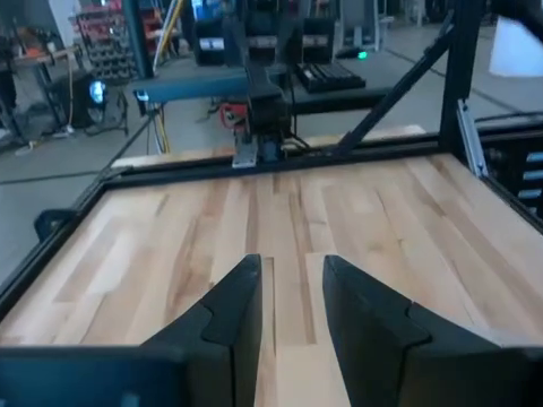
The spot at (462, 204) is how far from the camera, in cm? approximately 57.9 centimetres
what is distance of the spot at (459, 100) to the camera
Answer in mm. approximately 692 millimetres
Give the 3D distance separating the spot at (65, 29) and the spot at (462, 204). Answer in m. approximately 4.001 metres
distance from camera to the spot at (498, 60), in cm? approximately 346.4 centimetres
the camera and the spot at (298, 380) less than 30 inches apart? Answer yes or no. yes
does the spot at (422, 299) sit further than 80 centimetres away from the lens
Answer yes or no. no
